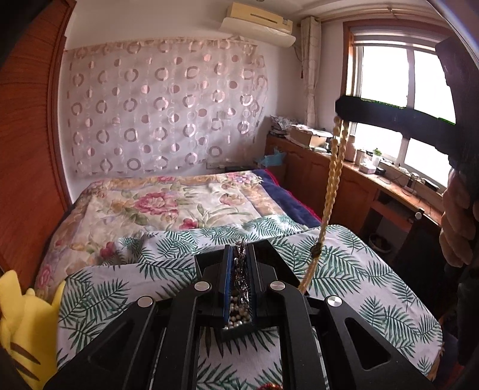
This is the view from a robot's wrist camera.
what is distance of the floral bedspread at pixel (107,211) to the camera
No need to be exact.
33 inches
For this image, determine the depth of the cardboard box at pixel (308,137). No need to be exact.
63 inches
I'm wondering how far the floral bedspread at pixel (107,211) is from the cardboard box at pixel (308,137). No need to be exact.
69 inches
